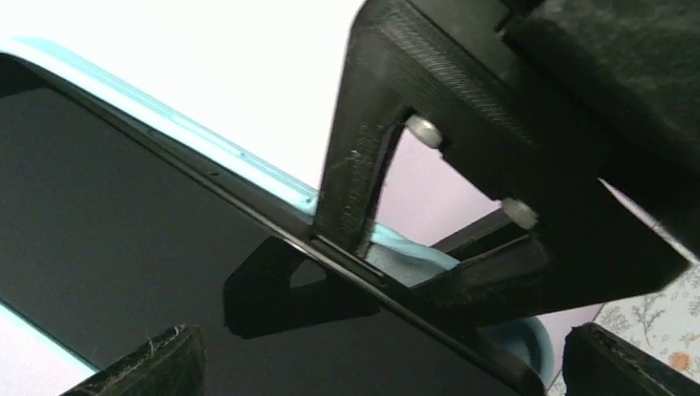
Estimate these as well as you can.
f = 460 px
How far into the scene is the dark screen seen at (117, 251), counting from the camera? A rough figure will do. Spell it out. eleven centimetres
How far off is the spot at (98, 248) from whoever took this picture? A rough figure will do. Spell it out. eleven centimetres
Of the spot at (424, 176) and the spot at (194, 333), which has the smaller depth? the spot at (194, 333)
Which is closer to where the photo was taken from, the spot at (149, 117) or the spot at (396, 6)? the spot at (396, 6)
